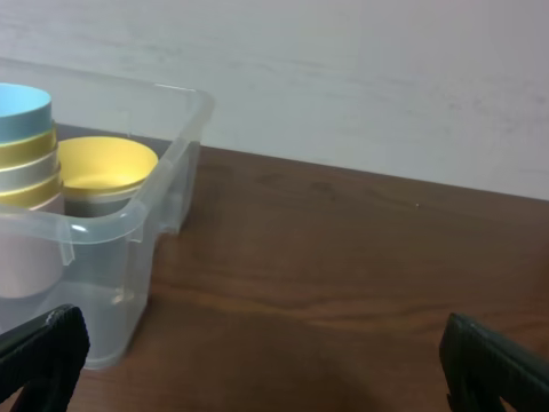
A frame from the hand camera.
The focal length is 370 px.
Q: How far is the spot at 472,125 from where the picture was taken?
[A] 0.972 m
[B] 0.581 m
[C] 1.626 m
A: B
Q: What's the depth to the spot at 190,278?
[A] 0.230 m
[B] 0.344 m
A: B
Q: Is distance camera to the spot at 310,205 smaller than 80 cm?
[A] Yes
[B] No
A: A
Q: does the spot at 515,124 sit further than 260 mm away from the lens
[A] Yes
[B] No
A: A
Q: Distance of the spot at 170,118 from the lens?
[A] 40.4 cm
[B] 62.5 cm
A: A
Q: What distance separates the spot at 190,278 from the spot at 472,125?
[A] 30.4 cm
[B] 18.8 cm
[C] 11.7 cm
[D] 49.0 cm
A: D
